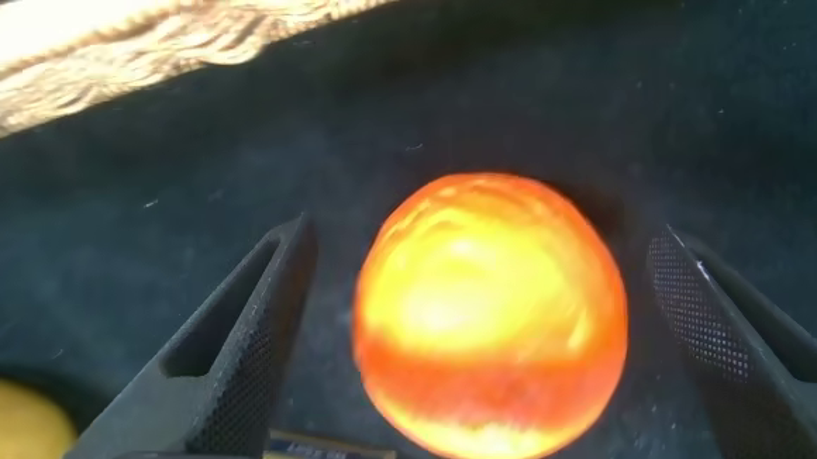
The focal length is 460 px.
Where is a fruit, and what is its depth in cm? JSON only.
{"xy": [489, 302], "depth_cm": 9.8}
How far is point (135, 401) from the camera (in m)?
0.073
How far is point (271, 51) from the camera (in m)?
0.133
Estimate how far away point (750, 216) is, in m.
0.148
